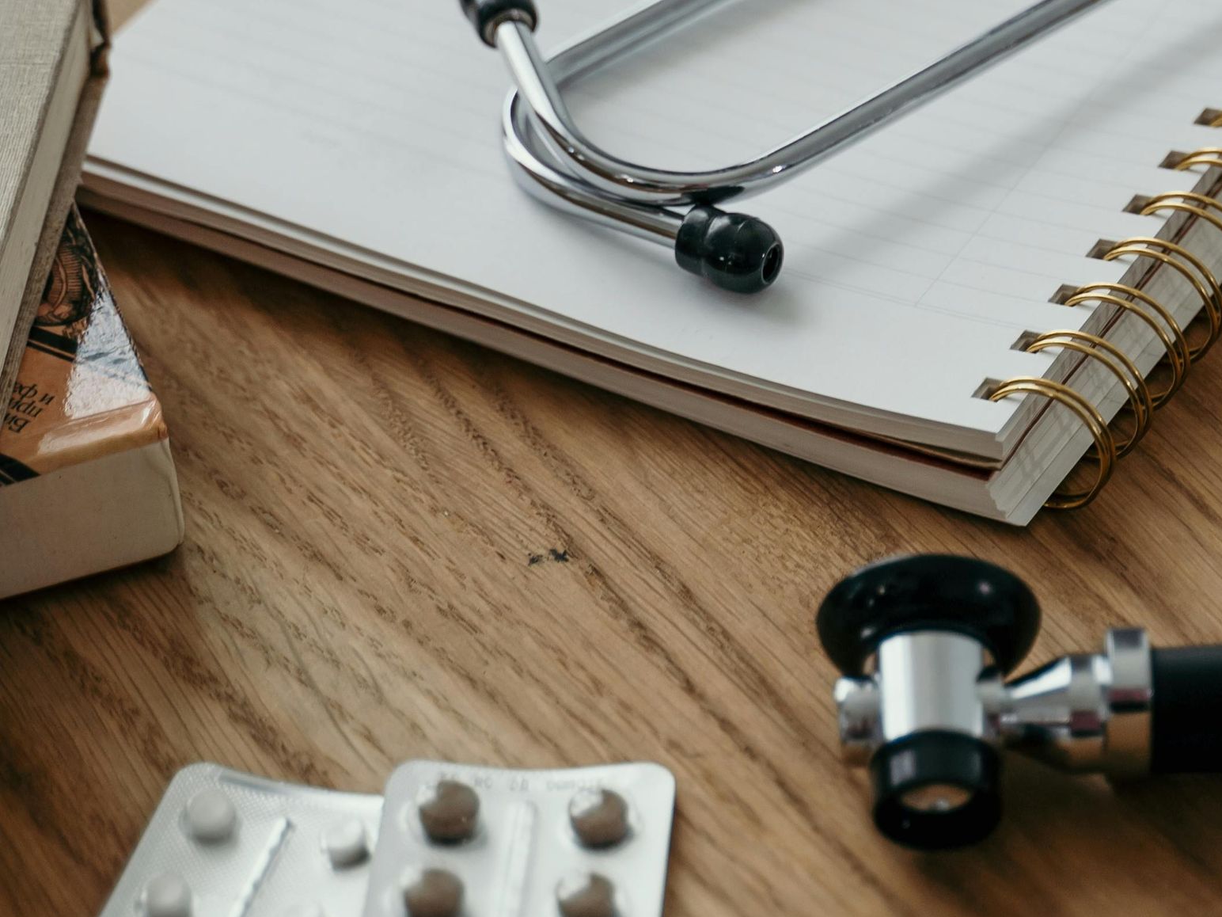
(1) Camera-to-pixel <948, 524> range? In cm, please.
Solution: about 39.9 cm
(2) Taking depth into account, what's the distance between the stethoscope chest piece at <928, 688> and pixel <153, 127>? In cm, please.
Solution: about 15.1 cm
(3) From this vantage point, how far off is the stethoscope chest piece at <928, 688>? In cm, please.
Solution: about 36.3 cm
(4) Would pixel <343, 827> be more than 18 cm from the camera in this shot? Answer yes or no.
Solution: yes
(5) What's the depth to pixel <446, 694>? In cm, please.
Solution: about 38.4 cm
